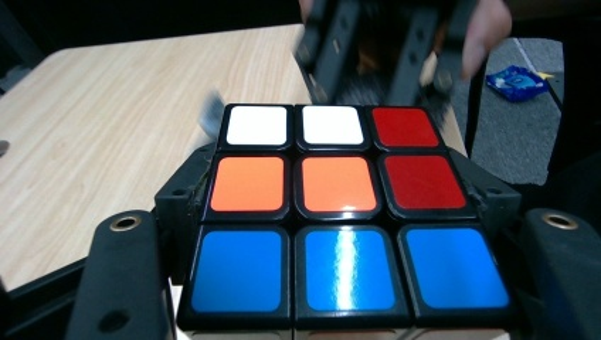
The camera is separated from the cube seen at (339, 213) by seven centimetres.
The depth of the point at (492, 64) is one hundred thirty-five centimetres.
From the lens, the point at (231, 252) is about seven centimetres away.
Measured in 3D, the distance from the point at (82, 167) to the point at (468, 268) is thirty-six centimetres.
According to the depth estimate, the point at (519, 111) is one hundred fourteen centimetres from the camera.
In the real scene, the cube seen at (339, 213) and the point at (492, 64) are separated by one hundred sixty centimetres, point to point.
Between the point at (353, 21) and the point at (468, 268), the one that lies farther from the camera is the point at (353, 21).
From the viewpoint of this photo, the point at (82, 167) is thirty-two centimetres away.
